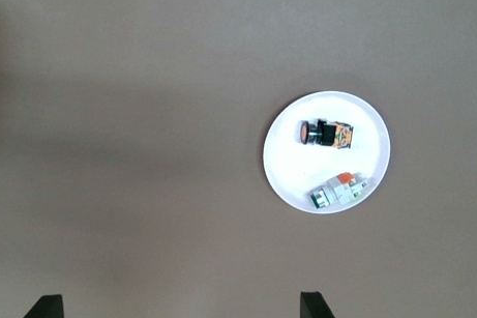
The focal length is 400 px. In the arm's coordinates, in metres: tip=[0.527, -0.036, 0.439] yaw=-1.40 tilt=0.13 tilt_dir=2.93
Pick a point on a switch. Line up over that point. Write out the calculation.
Switch: at (321, 132)
Where the gripper would land: (212, 123)
Gap right in the image ≈ 0.155 m
Gap up in the image ≈ -0.008 m
Image right, in the arm's axes = (cos(yaw), sin(yaw)) = (cos(-1.40), sin(-1.40)) = (0.170, -0.985)
Image up, in the arm's axes = (-sin(yaw), cos(yaw)) = (0.985, 0.170)
Move = gap right * image right + gap up * image up = 0.155 * (0.170, -0.985) + (-0.008) * (0.985, 0.170) = (0.018, -0.154) m
Goal = tip + move = (0.527, -0.036) + (0.018, -0.154) = (0.545, -0.190) m
Distance to move = sqrt(0.018^2 + (-0.154)^2) = 0.155 m
Lined up before the move (within 0.02 m)? 0.155 >= 0.02, so no
